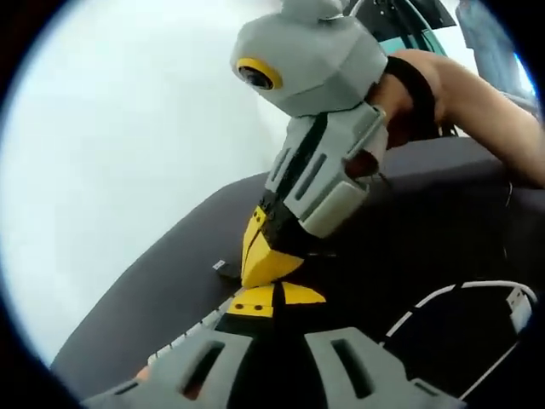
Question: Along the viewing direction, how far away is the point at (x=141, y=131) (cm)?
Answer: Maybe 32.2 centimetres.

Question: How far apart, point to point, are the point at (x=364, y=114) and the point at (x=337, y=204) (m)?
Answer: They're about 0.042 metres apart.

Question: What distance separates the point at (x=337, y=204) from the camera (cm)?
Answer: I'd estimate 7.5 centimetres.

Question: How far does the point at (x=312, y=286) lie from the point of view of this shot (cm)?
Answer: The camera is 11.1 centimetres from the point at (x=312, y=286).

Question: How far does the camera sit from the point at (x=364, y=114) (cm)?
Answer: About 6.5 centimetres.

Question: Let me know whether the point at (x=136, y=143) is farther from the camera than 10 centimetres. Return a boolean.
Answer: true

